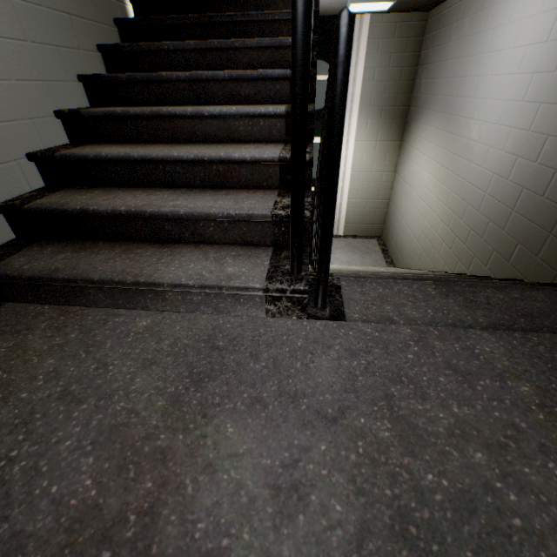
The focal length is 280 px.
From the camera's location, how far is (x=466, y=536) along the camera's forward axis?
59cm

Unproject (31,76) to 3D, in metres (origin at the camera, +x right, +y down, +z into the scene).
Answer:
(-1.31, -1.07, 1.48)

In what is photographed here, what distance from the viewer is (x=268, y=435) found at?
77 cm

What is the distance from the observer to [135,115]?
1.58 metres

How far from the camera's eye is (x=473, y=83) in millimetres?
2664

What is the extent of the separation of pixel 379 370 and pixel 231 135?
1457 millimetres

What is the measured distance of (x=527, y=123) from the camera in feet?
6.45

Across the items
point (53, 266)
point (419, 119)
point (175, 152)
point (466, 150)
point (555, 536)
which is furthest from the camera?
point (419, 119)

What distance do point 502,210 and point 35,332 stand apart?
9.91ft

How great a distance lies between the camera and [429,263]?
135 inches

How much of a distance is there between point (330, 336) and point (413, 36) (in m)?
4.95

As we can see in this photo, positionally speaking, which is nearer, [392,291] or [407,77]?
[392,291]

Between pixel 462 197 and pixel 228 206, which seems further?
pixel 462 197

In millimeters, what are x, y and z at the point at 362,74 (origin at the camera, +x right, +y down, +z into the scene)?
(1273, -3094, 4223)

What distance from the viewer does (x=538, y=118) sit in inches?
73.9

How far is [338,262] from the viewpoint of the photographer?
486 centimetres

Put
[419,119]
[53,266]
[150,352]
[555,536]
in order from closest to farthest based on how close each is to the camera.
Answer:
1. [555,536]
2. [150,352]
3. [53,266]
4. [419,119]

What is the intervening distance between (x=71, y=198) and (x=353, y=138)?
14.8 feet

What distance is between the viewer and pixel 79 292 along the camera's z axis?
1.20m

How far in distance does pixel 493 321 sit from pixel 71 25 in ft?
9.19

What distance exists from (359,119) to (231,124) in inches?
150

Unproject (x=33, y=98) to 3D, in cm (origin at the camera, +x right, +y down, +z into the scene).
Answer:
(-131, -96, 149)

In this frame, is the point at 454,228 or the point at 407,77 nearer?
the point at 454,228
